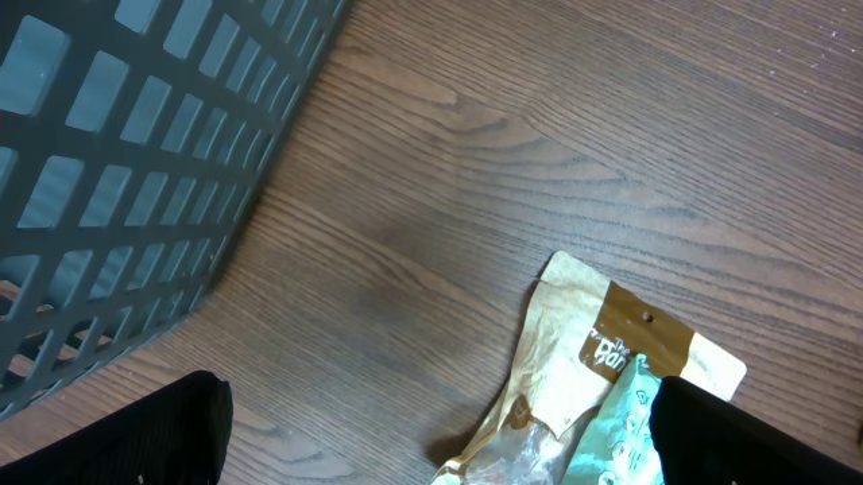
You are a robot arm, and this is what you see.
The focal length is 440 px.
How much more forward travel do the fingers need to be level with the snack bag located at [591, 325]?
16.6 cm.

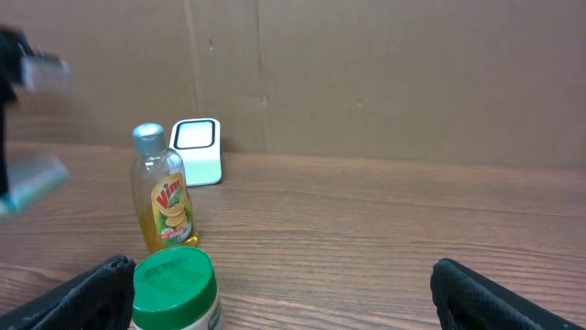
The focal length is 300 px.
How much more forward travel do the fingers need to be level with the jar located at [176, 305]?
7.5 cm.

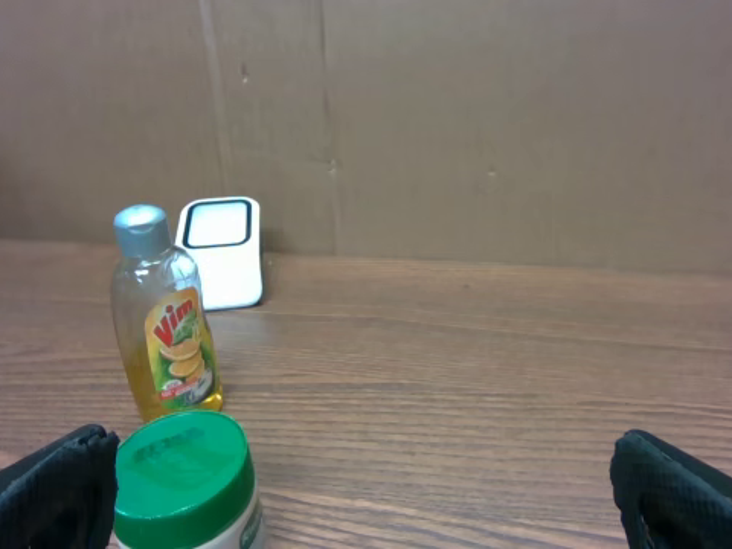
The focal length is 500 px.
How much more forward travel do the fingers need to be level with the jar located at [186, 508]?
7.5 cm.

